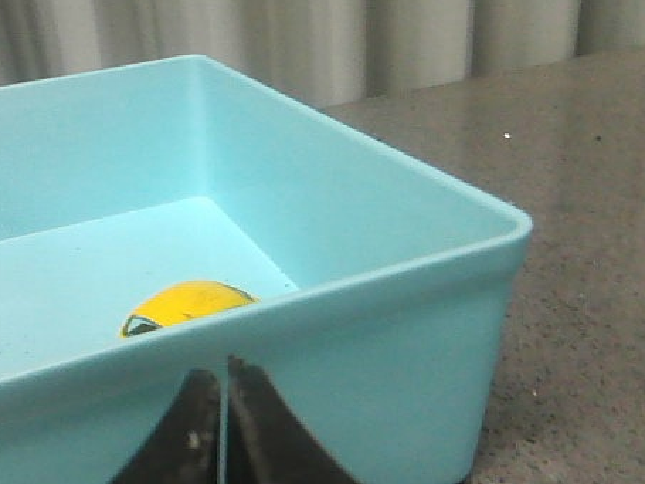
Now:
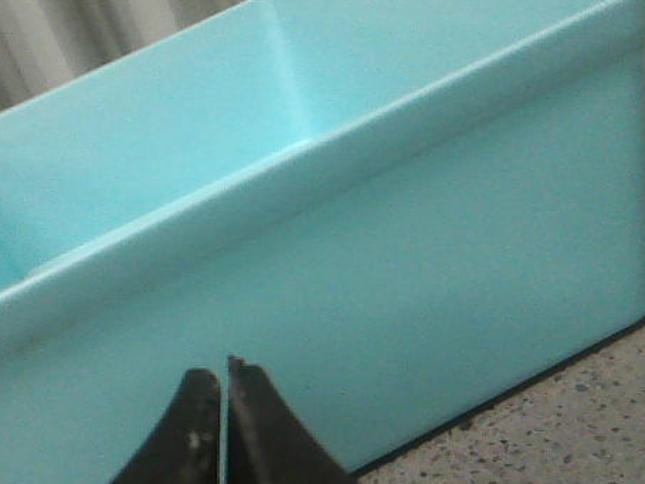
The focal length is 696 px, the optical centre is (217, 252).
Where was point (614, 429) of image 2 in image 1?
out of view
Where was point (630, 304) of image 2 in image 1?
[455, 466]
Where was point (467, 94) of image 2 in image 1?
[373, 293]
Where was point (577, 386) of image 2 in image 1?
out of view
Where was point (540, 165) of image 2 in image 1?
[415, 354]
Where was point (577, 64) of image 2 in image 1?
[463, 283]
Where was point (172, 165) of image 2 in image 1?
[68, 193]
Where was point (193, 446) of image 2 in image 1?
on the gripper
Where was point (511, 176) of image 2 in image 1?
[391, 360]
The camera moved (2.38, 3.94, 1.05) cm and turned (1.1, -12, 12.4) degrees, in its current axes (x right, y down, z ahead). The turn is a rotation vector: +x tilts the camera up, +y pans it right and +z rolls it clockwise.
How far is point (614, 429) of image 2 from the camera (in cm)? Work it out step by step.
In image 1: out of view, so can't triangulate
Depth ≈ 19.4 cm
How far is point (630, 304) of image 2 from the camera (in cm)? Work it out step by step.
In image 1: (455, 466)
Lens distortion: small
Corrected for the turn = (455, 466) rotated by (-1.1, 12, -12.4) degrees = (683, 425)
Shift in y = 425 - 304 = 121 px
Pixels from centre = 425 - 252 = 173 px
Depth = (focal length · move down - pixels from centre · move ahead) / shift = (696 · 3.94 - 173 · 1.05) / 121 = (2742.24 - 181.65) / 121 = 2560.59 / 121 = 21.2 cm
